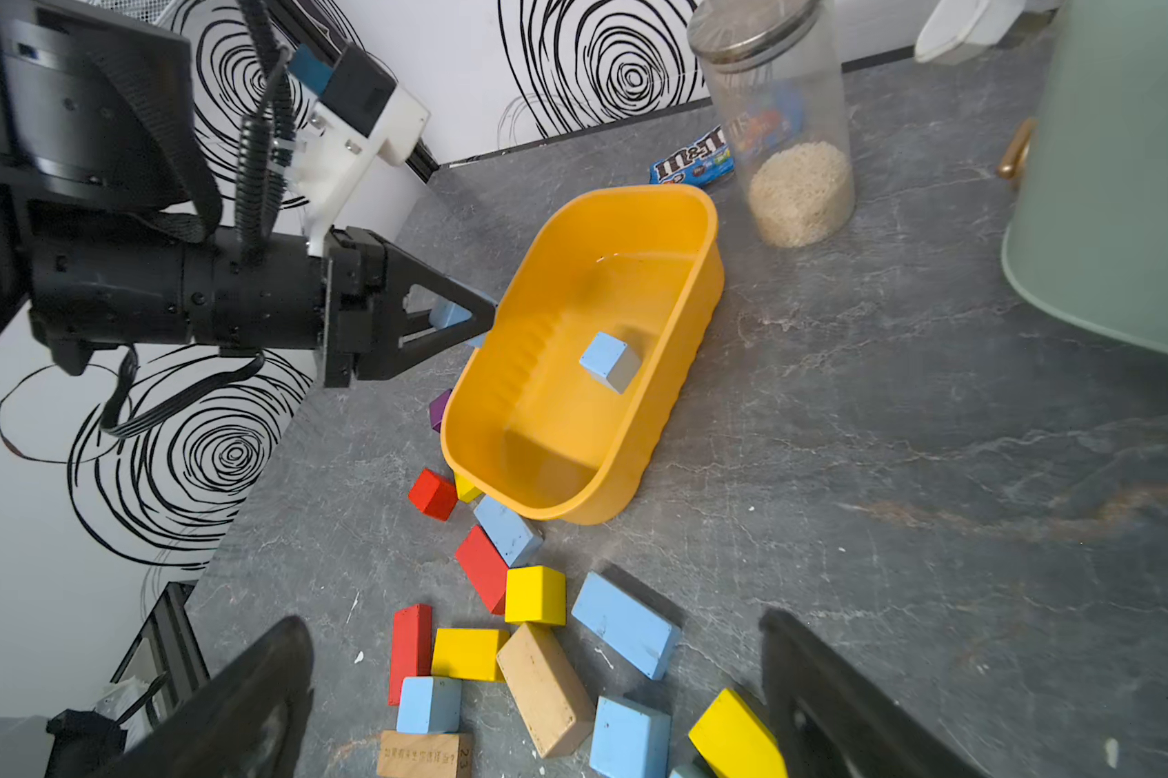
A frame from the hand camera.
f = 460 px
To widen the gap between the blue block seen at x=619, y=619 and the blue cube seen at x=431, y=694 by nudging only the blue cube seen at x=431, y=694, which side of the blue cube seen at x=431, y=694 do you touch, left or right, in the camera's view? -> Right
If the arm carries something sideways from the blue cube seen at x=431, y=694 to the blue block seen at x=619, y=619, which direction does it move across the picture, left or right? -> Right
